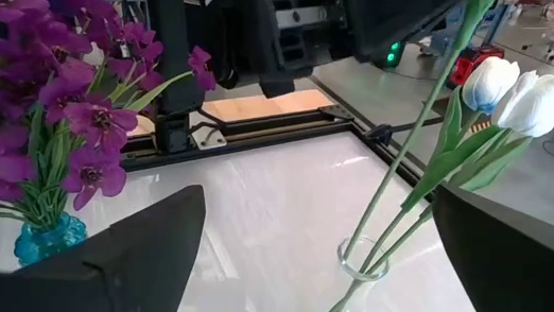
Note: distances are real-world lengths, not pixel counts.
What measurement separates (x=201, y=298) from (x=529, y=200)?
2.234 meters

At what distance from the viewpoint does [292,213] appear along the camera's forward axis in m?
0.533

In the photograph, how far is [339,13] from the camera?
0.195 metres

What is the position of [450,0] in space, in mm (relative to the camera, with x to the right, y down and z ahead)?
(93, -83, 179)

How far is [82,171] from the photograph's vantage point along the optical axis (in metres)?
0.183

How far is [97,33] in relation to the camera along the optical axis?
205 mm

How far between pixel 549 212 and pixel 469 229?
7.805 feet

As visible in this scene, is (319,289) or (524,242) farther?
(319,289)

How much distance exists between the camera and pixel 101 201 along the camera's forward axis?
0.510 metres

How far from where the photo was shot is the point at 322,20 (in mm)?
193

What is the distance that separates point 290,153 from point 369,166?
0.509ft

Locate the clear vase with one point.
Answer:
(357, 262)

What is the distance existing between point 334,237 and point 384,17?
373 millimetres

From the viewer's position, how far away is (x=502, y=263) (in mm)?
77

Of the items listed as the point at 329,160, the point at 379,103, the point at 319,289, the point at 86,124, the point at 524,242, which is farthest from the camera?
the point at 379,103

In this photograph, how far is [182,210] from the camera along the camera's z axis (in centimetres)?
8.8

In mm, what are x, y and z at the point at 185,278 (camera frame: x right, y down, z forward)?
(-24, 32, 92)

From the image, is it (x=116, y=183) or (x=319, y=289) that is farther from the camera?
(x=319, y=289)
